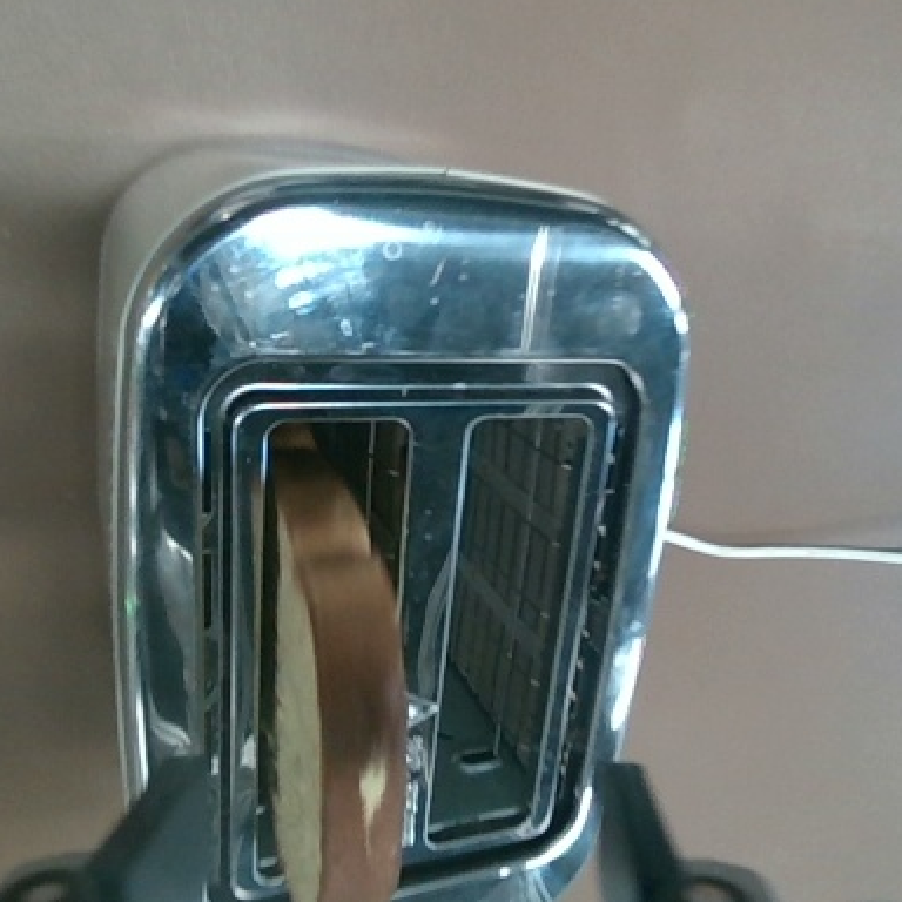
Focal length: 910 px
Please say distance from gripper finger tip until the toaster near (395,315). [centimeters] The gap is 11.2 cm.
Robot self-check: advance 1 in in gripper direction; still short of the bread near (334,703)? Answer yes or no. no
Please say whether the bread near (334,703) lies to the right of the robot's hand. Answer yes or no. no
